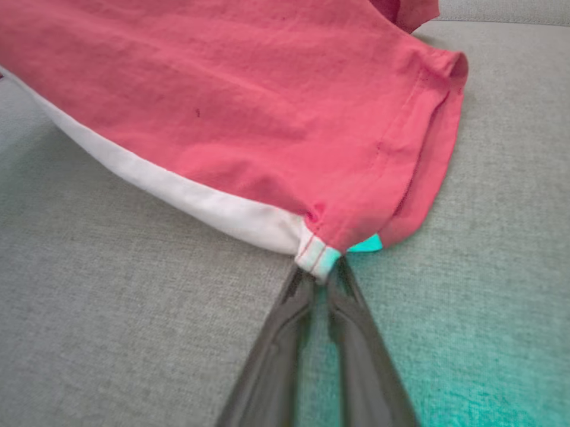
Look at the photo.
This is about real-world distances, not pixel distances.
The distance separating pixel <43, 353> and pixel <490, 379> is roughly 0.151 m.
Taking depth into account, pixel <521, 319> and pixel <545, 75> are 0.170 m apart.
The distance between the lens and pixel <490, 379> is 0.073 m.
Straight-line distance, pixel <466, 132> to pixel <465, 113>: 0.018 m.
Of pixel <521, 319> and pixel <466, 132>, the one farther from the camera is pixel <466, 132>.
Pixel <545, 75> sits 0.166 m from the camera.
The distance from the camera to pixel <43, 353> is 0.110 m.
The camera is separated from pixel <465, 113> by 0.146 m.
